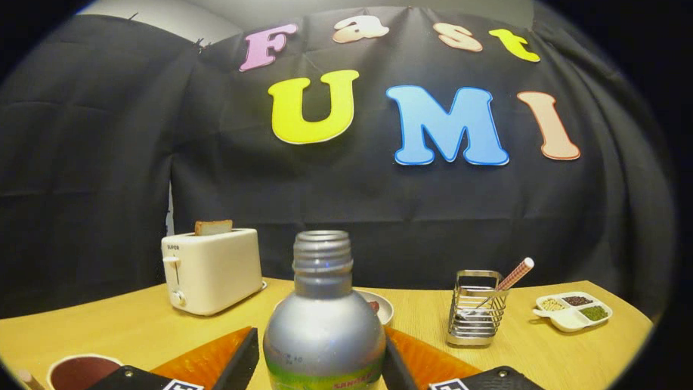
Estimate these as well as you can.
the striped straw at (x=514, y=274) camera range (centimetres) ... 22.3
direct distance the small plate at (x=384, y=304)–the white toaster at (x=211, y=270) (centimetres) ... 30.5
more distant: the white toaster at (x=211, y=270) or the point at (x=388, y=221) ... point at (x=388, y=221)
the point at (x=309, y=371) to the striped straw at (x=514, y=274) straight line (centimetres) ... 25.6
